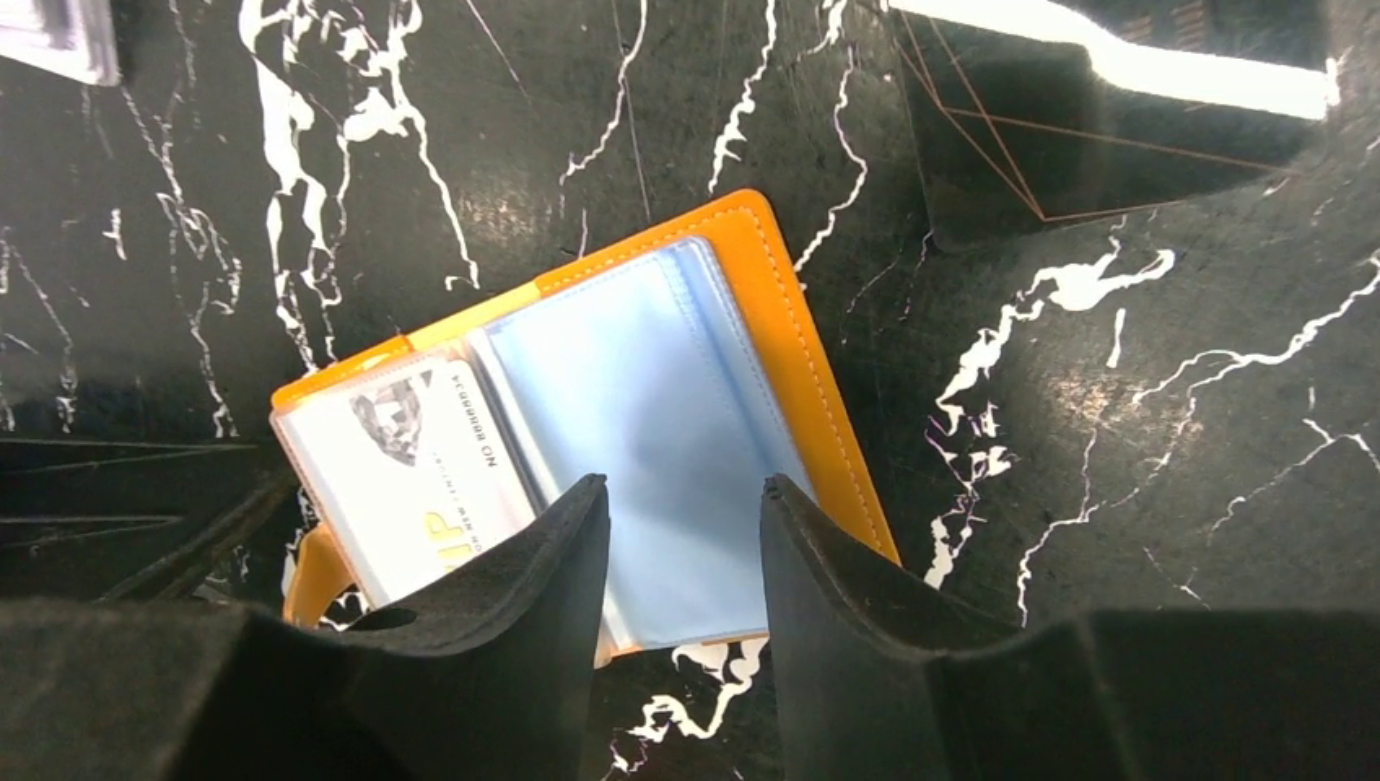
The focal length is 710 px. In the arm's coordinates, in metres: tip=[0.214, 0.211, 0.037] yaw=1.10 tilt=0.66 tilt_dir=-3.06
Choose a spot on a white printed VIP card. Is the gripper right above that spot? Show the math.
White printed VIP card: at (414, 480)
Going straight down, the gripper lands at: (707, 459)
Error right in the image ≈ -0.081 m
Error up in the image ≈ -0.015 m
Image right, in the arm's axes = (cos(yaw), sin(yaw)) = (cos(1.10), sin(1.10)) = (0.454, 0.891)
Image up, in the arm's axes = (-sin(yaw), cos(yaw)) = (-0.891, 0.454)
Move = error right × image right + error up × image up = -0.081 × (0.454, 0.891) + (-0.015) × (-0.891, 0.454) = (-0.023, -0.079) m
Target = tip + move = (0.214, 0.211) + (-0.023, -0.079) = (0.191, 0.132) m
Distance to move = √((-0.023)² + (-0.079)²) = 0.082 m
Lined up (within 0.02 m)? 0.082 ≥ 0.02, so no
